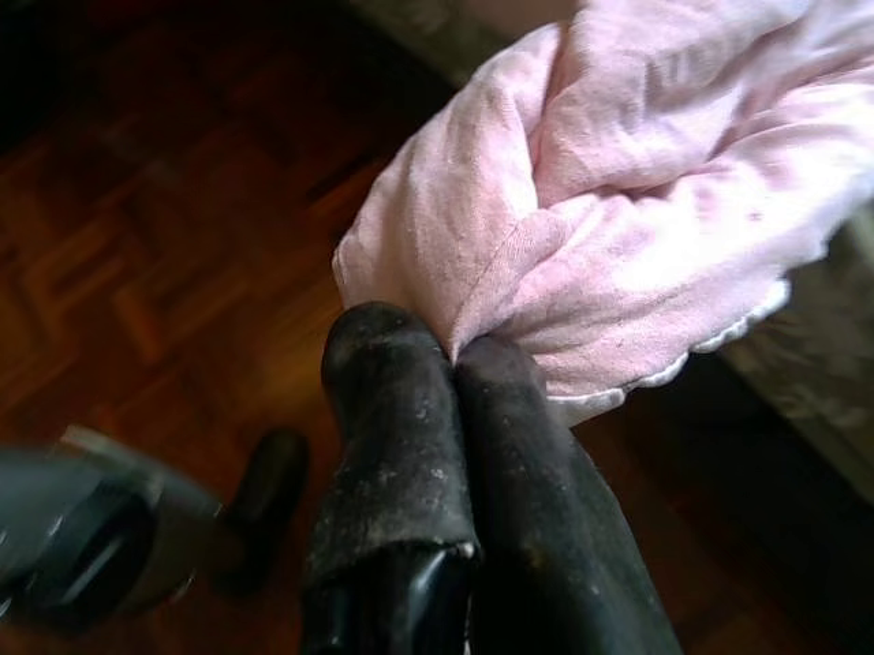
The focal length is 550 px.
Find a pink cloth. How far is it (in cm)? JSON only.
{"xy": [608, 205], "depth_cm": 11.3}
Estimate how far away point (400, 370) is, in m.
0.070
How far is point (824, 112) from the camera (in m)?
0.138
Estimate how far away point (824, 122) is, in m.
0.135
